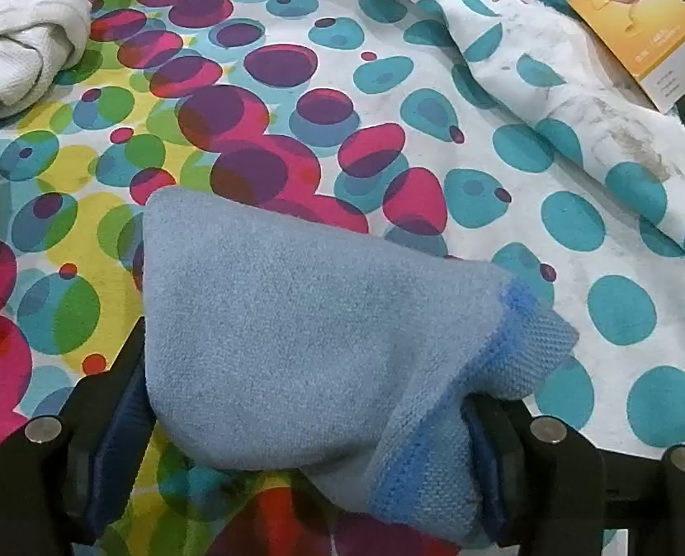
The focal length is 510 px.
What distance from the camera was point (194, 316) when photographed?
9.2cm

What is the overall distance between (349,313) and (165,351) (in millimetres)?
35

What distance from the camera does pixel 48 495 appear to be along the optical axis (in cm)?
6.1

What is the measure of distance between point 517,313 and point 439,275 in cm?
1.7

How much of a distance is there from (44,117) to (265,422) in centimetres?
14.7

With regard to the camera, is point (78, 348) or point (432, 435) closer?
point (432, 435)

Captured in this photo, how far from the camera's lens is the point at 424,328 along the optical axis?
0.091 meters

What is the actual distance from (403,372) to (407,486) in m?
0.021

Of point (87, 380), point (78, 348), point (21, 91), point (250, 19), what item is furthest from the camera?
point (250, 19)

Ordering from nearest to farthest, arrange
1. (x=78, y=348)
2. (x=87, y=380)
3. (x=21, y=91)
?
(x=87, y=380) < (x=78, y=348) < (x=21, y=91)

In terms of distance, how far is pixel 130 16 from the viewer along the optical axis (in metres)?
0.196

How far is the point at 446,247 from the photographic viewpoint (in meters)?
0.145

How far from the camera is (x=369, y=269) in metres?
0.095

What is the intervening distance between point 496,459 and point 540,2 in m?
0.202

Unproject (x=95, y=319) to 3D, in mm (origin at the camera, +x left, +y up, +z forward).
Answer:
(65, -13, 124)

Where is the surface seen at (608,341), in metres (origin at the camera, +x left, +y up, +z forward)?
(-0.078, -0.021, 0.134)

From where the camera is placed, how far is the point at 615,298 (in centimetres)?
14.1

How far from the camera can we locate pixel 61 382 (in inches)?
4.50

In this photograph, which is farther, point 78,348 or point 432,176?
point 432,176

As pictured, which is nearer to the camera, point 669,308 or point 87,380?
point 87,380

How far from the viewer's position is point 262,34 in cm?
19.3

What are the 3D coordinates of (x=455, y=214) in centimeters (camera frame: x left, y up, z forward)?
(-3.5, 1.9, 15.3)

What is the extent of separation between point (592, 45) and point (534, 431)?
0.532 ft
